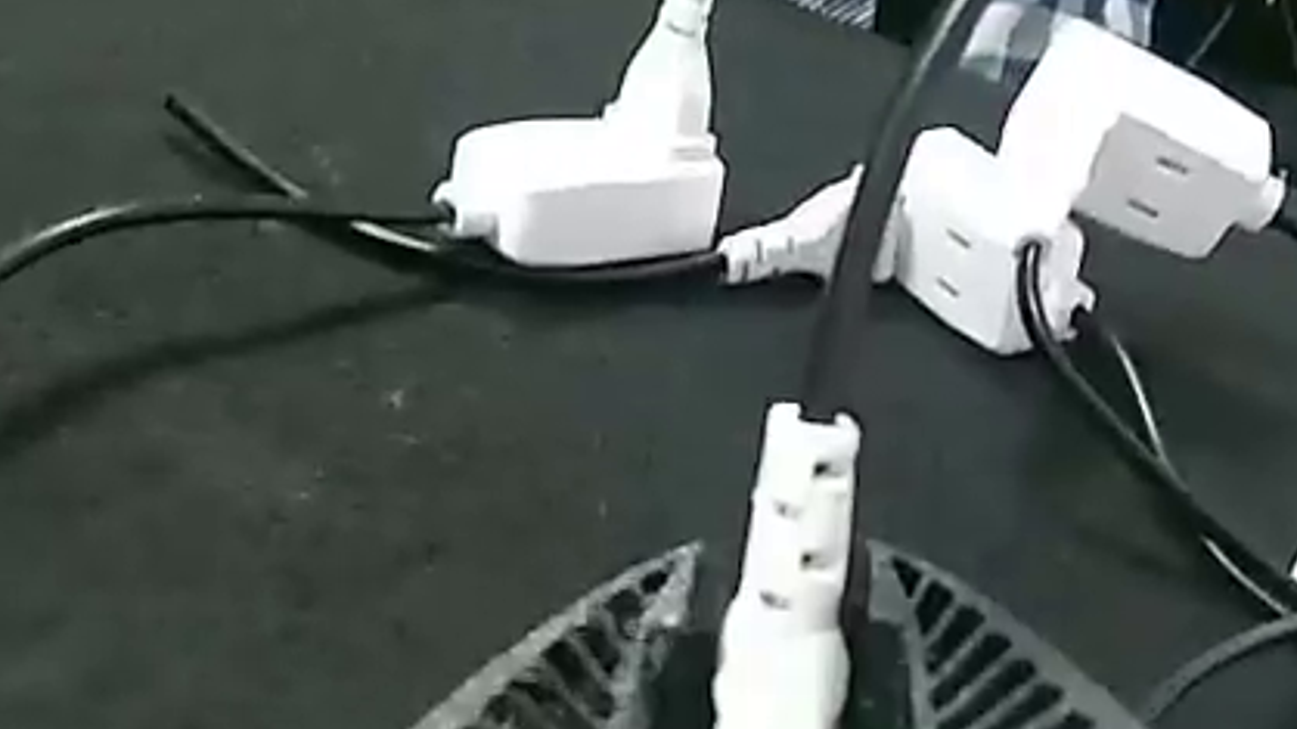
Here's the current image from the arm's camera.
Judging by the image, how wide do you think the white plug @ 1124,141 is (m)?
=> 0.034 m
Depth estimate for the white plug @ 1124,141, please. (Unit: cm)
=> 26.8 cm
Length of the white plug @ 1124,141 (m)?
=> 0.055 m
